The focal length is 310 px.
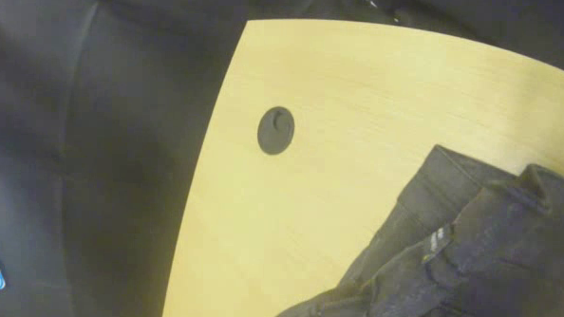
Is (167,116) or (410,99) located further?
(167,116)

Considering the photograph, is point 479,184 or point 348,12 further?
point 348,12

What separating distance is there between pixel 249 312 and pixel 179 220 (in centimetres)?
32.0

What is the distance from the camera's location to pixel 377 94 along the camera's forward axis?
24.2cm

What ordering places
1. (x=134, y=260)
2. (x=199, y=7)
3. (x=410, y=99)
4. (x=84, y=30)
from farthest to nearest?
(x=134, y=260) > (x=199, y=7) > (x=84, y=30) > (x=410, y=99)

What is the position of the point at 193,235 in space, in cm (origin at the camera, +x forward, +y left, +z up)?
(43.0, 13.5, -13.0)

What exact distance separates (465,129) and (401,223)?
9.2 cm

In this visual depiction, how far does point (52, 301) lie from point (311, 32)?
0.730 m

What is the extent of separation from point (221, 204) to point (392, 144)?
0.240 metres

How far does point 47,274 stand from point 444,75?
70.5 centimetres

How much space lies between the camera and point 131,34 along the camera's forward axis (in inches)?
15.81

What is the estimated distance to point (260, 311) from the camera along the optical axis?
0.301 metres

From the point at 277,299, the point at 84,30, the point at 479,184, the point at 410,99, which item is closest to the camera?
the point at 479,184

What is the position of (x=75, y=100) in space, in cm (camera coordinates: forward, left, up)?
(38.6, 31.1, 12.1)

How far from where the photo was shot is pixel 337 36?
0.928 feet

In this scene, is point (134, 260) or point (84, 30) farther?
point (134, 260)

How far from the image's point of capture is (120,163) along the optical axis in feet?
1.528

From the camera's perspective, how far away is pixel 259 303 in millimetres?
304

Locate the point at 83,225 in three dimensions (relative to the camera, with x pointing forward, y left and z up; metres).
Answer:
(0.450, 0.359, -0.119)

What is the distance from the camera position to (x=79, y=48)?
35.9 centimetres

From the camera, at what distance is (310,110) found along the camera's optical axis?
0.964ft

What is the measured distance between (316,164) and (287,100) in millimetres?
91

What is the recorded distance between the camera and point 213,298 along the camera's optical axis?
0.375 m
